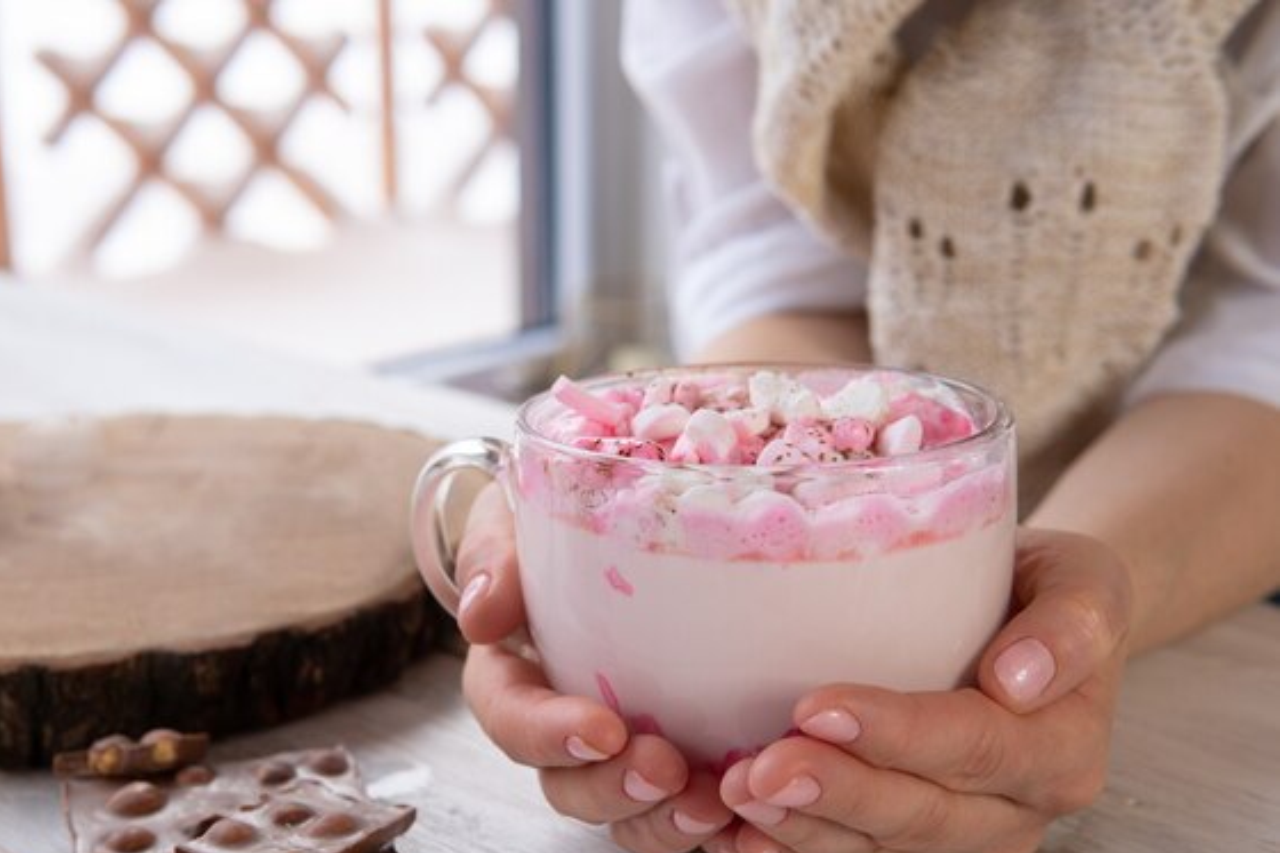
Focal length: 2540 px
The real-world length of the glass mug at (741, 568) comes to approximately 13 centimeters.
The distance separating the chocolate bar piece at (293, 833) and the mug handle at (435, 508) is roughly 9 centimeters.
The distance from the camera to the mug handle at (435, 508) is 62 centimeters.
